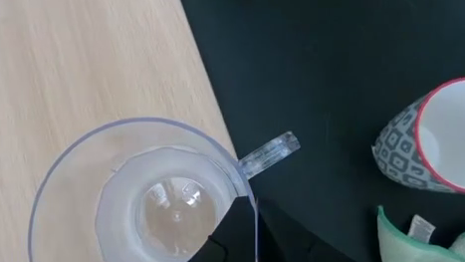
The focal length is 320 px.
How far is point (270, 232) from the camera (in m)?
0.079
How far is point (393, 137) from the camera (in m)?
0.267
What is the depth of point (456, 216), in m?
0.320
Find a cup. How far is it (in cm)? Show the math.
Position in the image: (457, 145)
Edge pixels: (456, 79), (456, 191)
Span in pixels = 191 - 79 = 112 px
Real span ≈ 8.1 cm
Depth = focal length × real span / span in pixels = 320 × 8.1 / 112 = 23.1 cm
